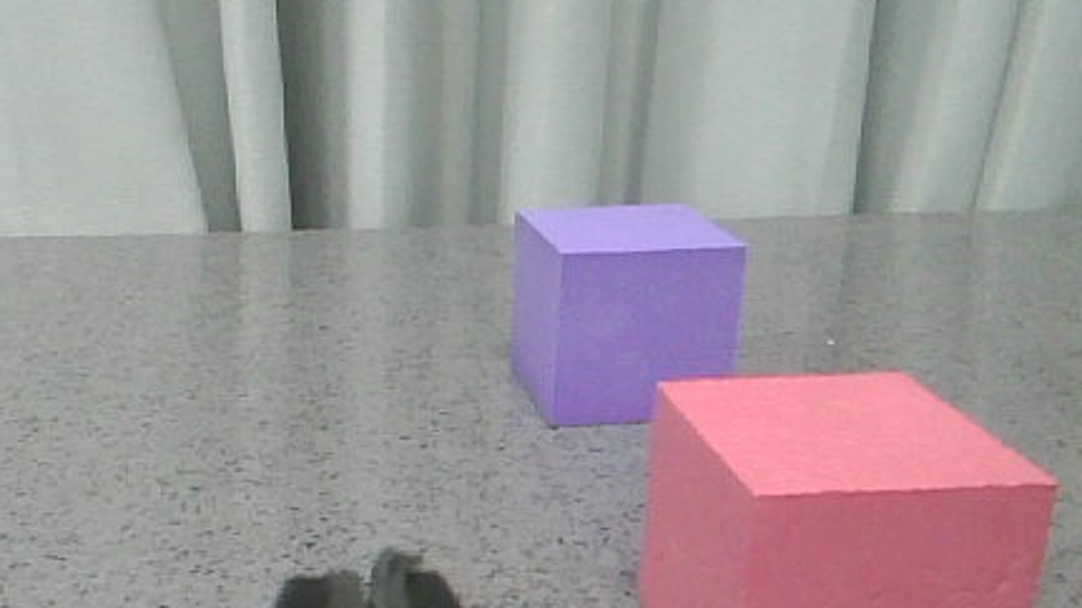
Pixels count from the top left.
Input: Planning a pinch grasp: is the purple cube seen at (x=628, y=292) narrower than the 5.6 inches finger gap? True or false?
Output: True.
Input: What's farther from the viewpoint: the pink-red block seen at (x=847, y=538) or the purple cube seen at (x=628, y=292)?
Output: The purple cube.
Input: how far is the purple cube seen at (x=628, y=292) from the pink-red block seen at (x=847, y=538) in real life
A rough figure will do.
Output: 17 centimetres.
